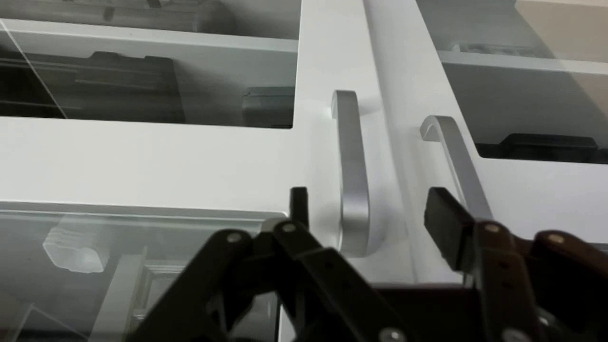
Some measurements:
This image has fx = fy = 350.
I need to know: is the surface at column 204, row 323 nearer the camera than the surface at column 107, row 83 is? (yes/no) Yes.
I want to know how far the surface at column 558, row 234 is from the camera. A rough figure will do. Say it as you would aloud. Five inches.
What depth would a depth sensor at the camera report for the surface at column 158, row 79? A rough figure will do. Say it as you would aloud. Sixteen inches.
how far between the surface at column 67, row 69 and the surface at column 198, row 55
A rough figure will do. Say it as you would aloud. Six inches.
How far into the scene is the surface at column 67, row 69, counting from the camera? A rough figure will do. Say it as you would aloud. Fifteen inches.
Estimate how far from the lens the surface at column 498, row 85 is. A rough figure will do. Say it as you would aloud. Seventeen inches.
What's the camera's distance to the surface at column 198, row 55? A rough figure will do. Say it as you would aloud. Sixteen inches.
